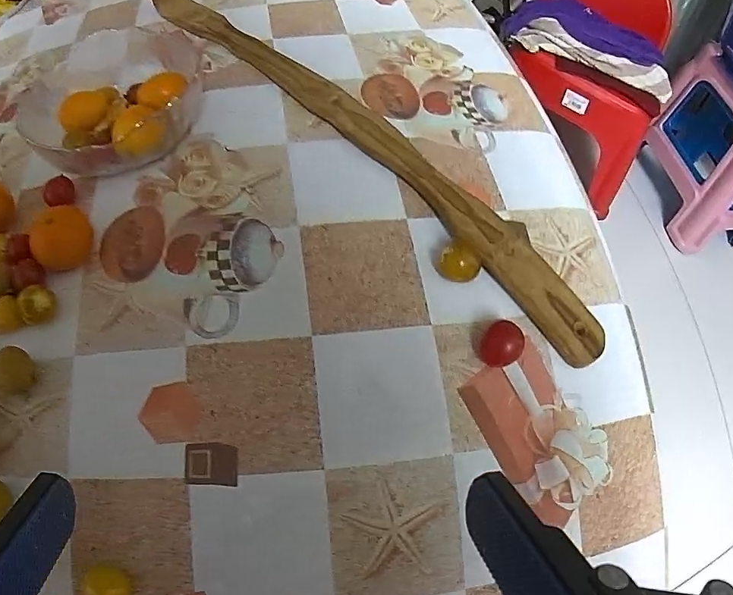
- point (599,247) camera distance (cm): 26.8
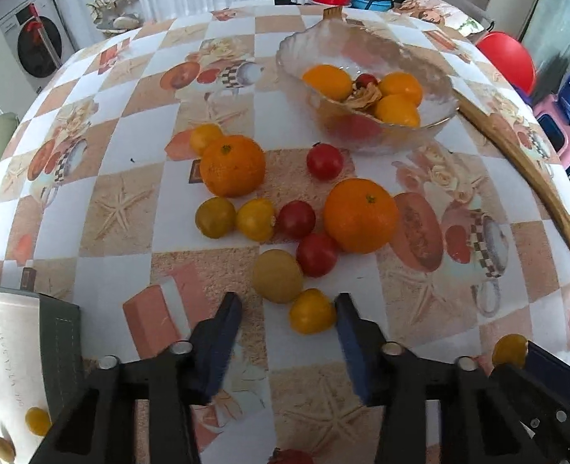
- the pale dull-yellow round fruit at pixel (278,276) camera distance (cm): 11.3
